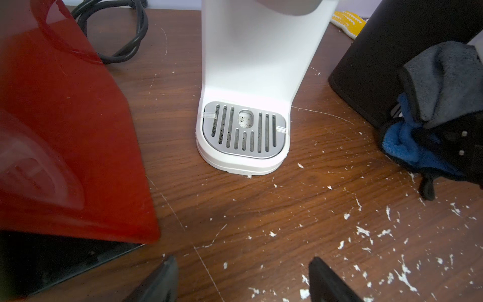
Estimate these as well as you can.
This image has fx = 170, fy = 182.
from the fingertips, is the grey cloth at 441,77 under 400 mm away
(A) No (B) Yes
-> (B)
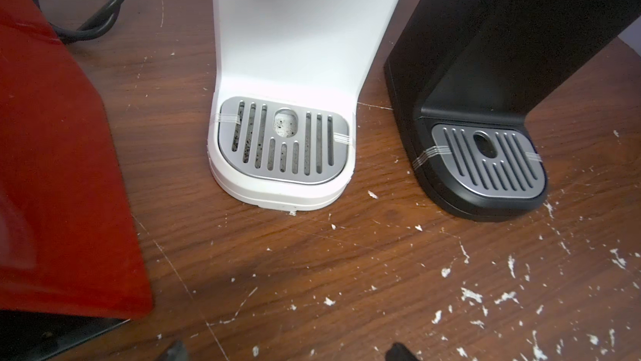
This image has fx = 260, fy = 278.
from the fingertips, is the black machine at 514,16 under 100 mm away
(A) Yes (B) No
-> (B)
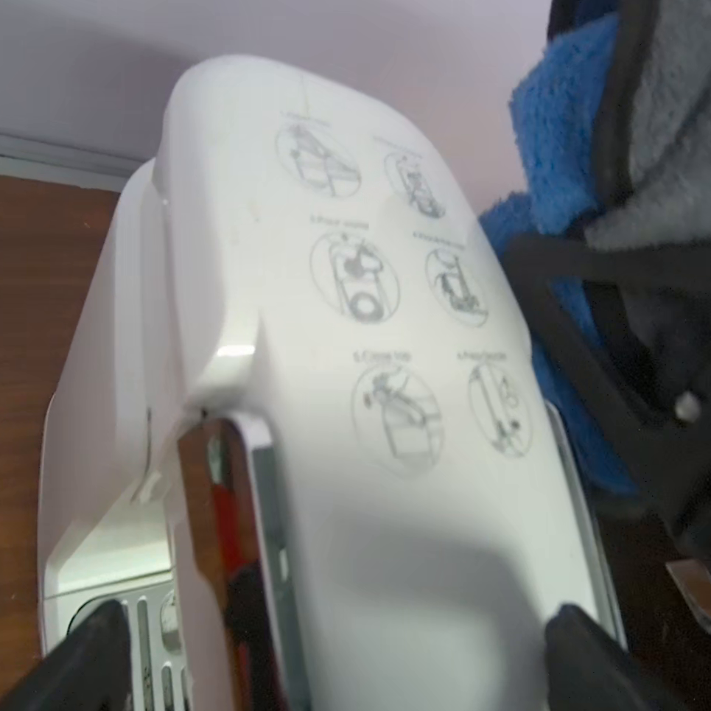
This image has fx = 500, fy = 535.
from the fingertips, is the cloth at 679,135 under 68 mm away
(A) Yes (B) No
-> (B)
